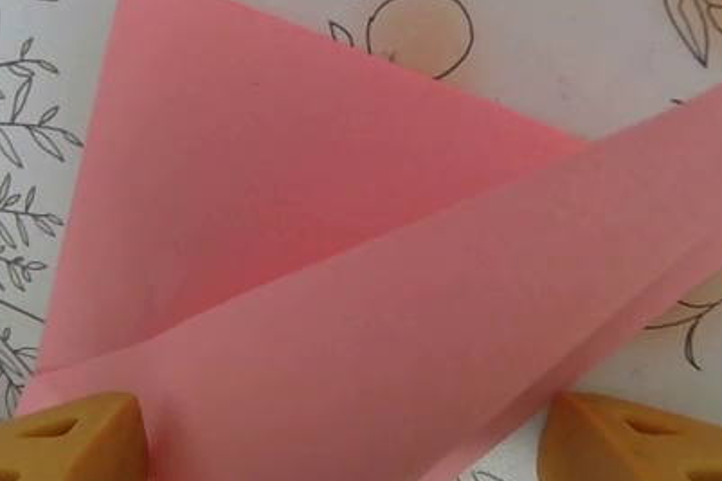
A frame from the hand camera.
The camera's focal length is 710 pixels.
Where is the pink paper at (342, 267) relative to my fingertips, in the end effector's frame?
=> left: 0.1 cm / up: 2.1 cm / forward: 0.6 cm
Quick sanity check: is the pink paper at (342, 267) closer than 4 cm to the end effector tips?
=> yes
